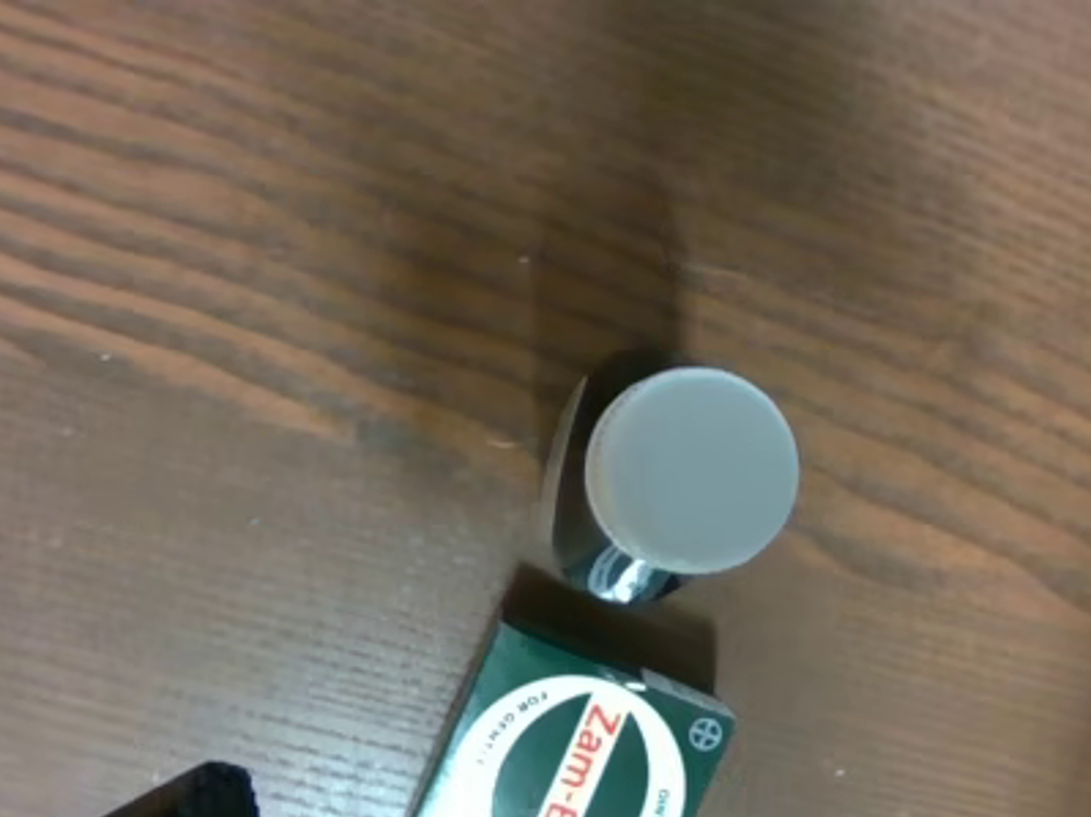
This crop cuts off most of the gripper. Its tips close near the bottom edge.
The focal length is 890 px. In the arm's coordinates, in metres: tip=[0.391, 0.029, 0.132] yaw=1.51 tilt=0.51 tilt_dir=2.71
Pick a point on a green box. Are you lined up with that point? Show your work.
Green box: at (564, 791)
Spot straight below the gripper: (563, 644)
Error right in the picture ≈ 0.000 m
Error up in the picture ≈ -0.035 m
Picture right, in the arm's axes = (cos(yaw), sin(yaw)) = (cos(1.51), sin(1.51)) = (0.061, 0.998)
Picture up, in the arm's axes = (-sin(yaw), cos(yaw)) = (-0.998, 0.061)
Move = error right × picture right + error up × picture up = 0.000 × (0.061, 0.998) + (-0.035) × (-0.998, 0.061) = (0.035, -0.002) m
Goal = tip + move = (0.391, 0.029) + (0.035, -0.002) = (0.426, 0.027) m
Length of the move = √(0.035² + (-0.002)²) = 0.035 m
Lined up (within 0.02 m)? 0.035 ≥ 0.02, so no
